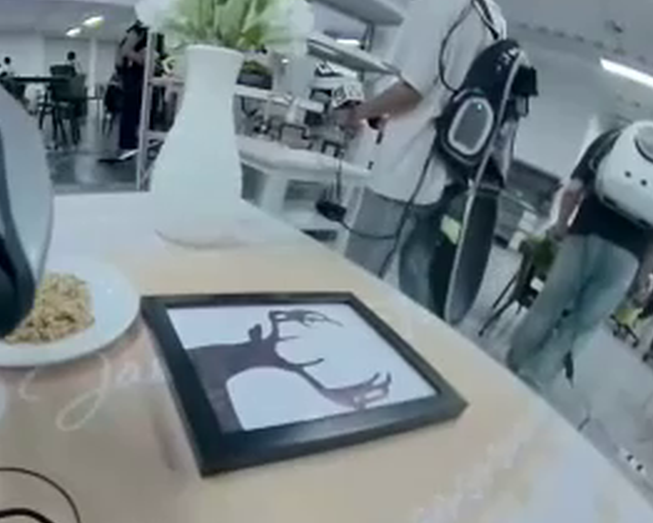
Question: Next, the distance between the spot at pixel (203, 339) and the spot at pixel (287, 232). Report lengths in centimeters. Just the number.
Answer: 32.4

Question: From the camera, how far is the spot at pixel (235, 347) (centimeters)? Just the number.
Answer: 24.7

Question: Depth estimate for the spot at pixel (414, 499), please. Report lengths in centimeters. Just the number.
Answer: 19.8

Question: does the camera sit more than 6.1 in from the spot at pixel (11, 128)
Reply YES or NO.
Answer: NO

